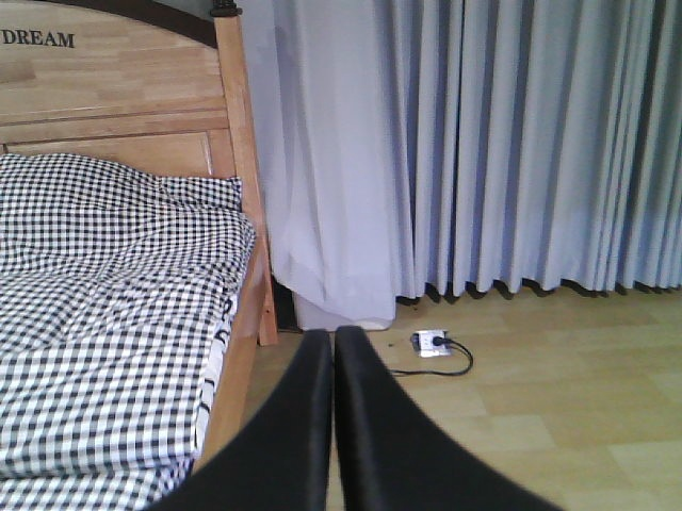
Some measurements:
In three-dimensional space, how far apart are the point at [429, 30] and the point at [184, 261]?

1.01 metres.

Camera distance of the point at [393, 286]?

1.76 metres.

At what distance from the camera does the point at [402, 22] appear?

1.59 metres.

What is the depth value of the point at [429, 30]?

1.60 metres.

From this vantage point, how far off is the point at [192, 258]?

1.20 metres.

At what distance from the camera does the point at [117, 135] appear?

1.50 metres.

